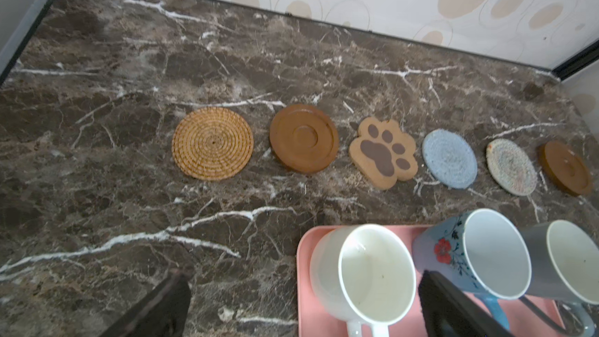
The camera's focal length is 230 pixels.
Projected onto the approach axis, the distance from the fingertips to the light blue cup located at [475, 248] comes to 0.138 m.
The lateral move that lines the hand up with the paw coaster located at [382, 148] is 0.132 m right.
I need to move sideways to line up with the white cup located at [362, 265], and the move is 0.077 m right.
In the photo, the light blue cup located at [475, 248] is found to the right of the gripper.
To be in line with the grey-white cup located at [570, 279], the fingertips should slide 0.300 m right.
